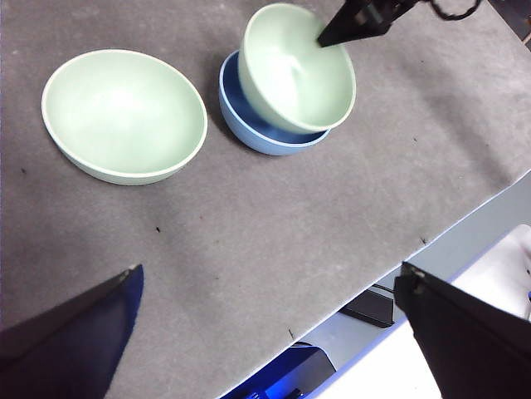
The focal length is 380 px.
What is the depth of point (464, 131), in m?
0.620
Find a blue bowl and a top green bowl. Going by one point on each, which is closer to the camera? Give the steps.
Blue bowl: at (270, 140), depth ≈ 38.3 cm
Top green bowl: at (297, 83), depth ≈ 46.4 cm
Depths: 38.3 < 46.4
Closer to the camera: blue bowl
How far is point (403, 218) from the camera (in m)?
0.481
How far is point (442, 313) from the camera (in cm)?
10.5
